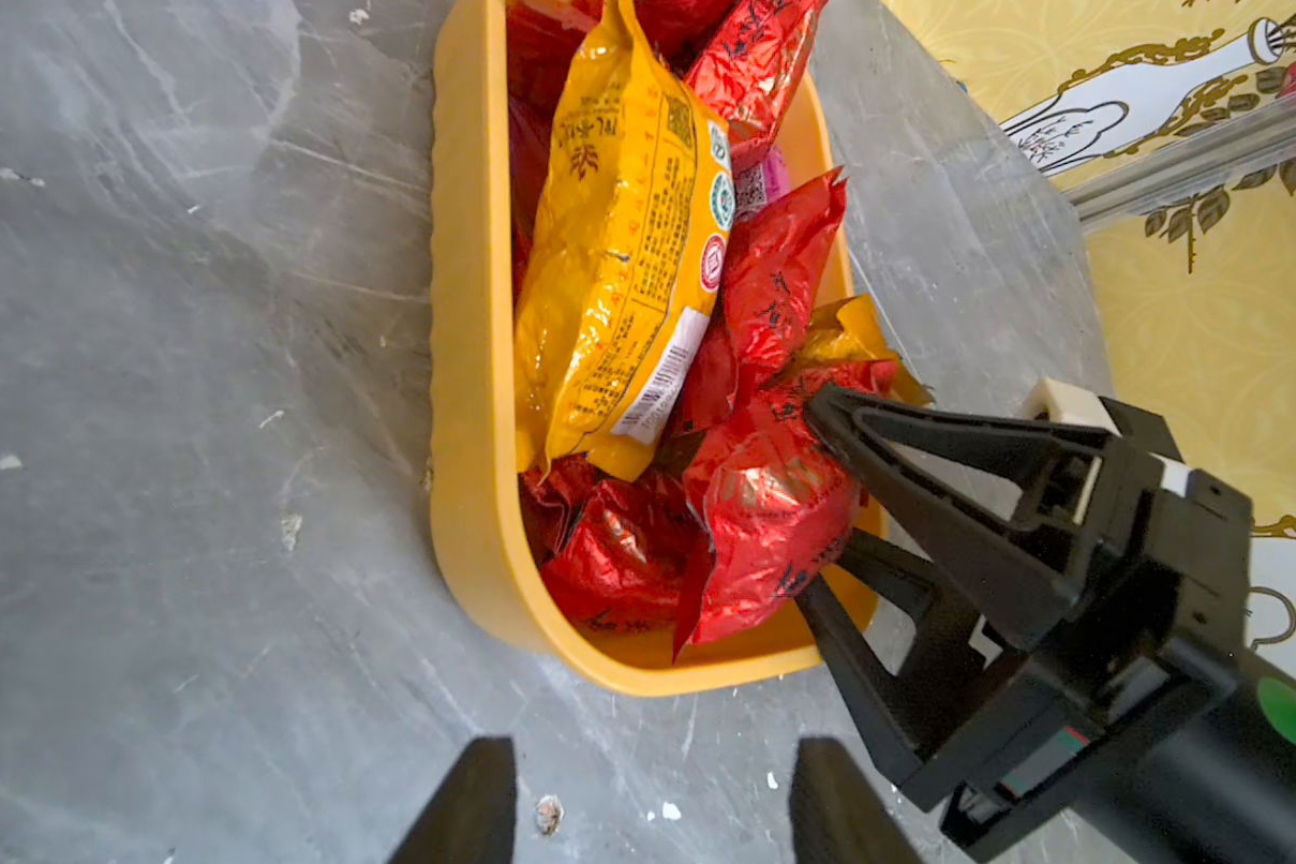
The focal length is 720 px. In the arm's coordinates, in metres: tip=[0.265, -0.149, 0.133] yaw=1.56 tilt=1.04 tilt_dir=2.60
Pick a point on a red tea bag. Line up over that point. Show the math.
Red tea bag: at (748, 71)
Where the gripper would land: (315, 724)
Error right in the image ~ 0.086 m
Error up in the image ~ 0.192 m
Image right, in the arm's axes = (cos(yaw), sin(yaw)) = (cos(1.56), sin(1.56)) = (0.011, 1.000)
Image up, in the arm's axes = (-sin(yaw), cos(yaw)) = (-1.000, 0.011)
Move = error right * image right + error up * image up = 0.086 * (0.011, 1.000) + 0.192 * (-1.000, 0.011) = (-0.191, 0.088) m
New position = tip + move = (0.265, -0.149) + (-0.191, 0.088) = (0.074, -0.061) m
Length of the move = sqrt((-0.191)**2 + 0.088**2) = 0.210 m
Lined up before the move (within 0.02 m)? 0.210 >= 0.02, so no
